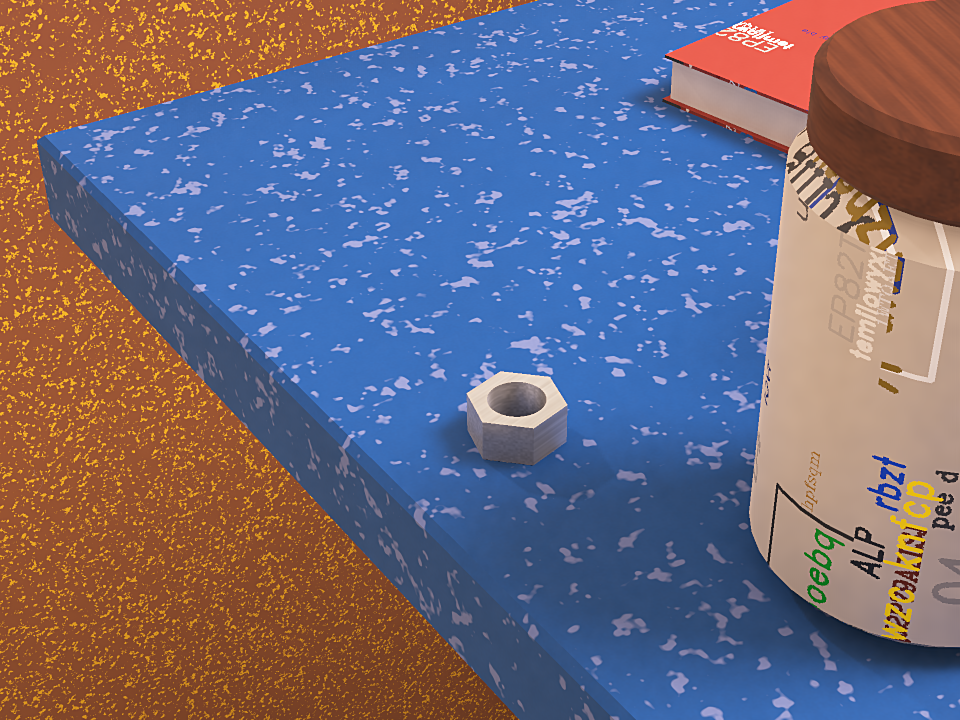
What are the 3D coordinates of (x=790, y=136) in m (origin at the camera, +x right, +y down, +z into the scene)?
(0.089, -0.064, 0.462)

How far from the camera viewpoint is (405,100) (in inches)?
19.51

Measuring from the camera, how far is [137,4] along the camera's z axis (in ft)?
2.618

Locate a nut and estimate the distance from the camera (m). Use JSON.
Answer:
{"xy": [516, 418], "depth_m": 0.342}

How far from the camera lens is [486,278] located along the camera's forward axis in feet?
1.341

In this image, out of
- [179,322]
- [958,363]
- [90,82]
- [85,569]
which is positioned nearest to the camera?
[958,363]

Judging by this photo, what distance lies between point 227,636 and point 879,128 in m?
0.852

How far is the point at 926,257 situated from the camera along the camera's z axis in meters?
0.251

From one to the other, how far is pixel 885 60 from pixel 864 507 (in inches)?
3.01

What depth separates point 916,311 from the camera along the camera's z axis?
25.5 centimetres

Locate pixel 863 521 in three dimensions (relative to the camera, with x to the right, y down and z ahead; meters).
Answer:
(0.067, 0.028, 0.282)

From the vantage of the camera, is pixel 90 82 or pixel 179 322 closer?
pixel 179 322

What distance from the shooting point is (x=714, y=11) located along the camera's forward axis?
551mm

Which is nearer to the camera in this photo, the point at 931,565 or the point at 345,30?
the point at 931,565

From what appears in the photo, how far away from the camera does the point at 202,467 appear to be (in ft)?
3.159

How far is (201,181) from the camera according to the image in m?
0.454

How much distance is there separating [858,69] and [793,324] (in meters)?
0.045
